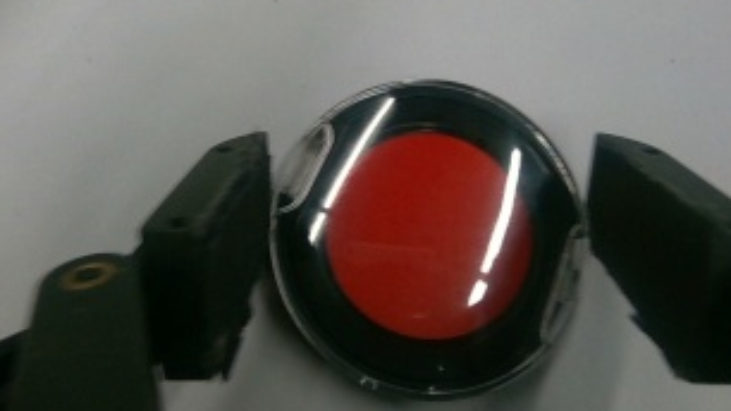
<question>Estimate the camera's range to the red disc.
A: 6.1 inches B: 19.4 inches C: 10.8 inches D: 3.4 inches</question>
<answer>D</answer>
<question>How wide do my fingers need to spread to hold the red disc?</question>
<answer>1.4 inches</answer>
